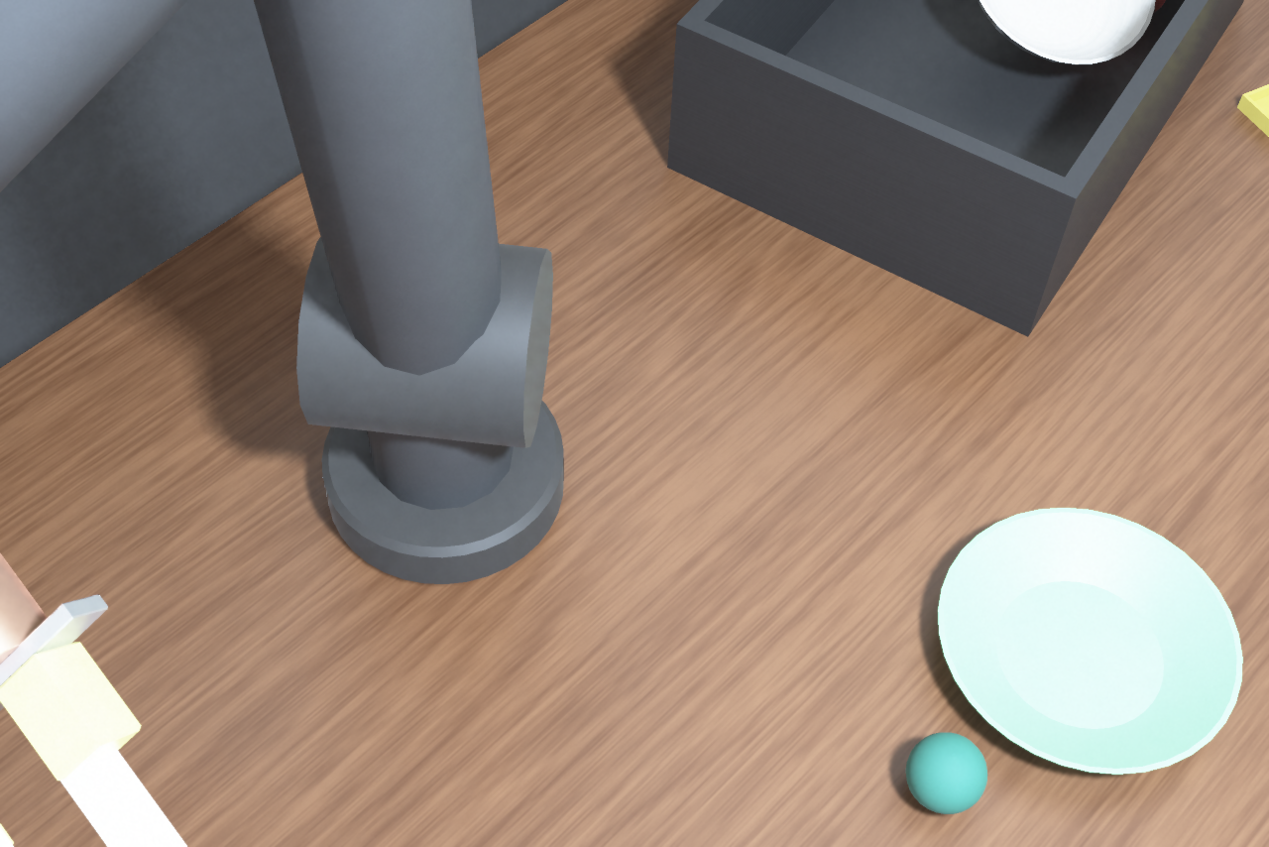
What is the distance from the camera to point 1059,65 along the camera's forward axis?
3.808ft

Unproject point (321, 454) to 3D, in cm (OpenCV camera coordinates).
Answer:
(-17.9, 1.8, 94.6)

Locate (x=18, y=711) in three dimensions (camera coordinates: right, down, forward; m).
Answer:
(-0.196, 0.092, 0.529)

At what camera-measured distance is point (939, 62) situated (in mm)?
1159

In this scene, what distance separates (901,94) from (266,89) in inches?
17.85

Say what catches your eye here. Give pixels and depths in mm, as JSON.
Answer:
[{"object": "plate", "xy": [1090, 641], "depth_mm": 885}]

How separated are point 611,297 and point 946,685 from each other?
31.9cm

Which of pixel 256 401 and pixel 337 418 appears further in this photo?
pixel 256 401

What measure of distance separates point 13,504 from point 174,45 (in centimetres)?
35.2

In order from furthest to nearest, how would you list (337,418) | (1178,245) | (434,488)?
(1178,245) > (434,488) > (337,418)

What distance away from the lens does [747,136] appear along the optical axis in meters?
1.03

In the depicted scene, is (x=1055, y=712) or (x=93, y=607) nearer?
(x=93, y=607)

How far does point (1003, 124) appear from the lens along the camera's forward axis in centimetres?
112.3

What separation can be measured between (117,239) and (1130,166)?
694 millimetres

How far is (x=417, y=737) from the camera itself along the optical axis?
84.4cm

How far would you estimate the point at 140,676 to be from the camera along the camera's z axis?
0.86m

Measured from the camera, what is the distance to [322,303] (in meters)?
0.78

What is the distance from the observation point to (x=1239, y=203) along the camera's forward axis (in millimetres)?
1089
